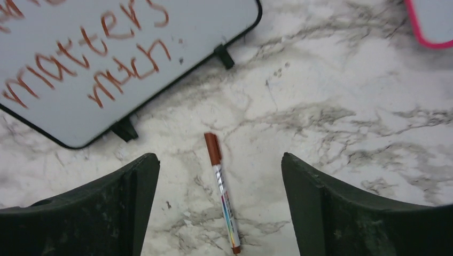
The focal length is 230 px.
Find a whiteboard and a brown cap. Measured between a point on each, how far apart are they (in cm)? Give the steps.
Whiteboard: pixel (95, 53), depth ≈ 24.3 cm
Brown cap: pixel (211, 138), depth ≈ 28.3 cm
Gap across the image ≈ 15.1 cm
Depth gap = 28.3 − 24.3 = 4.0 cm
Straight-line distance = √(gap across the image² + depth gap²) = √(15.1² + 4.0²) = 15.6 cm
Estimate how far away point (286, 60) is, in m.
0.30
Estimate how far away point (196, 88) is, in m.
0.31
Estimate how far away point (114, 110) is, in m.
0.28
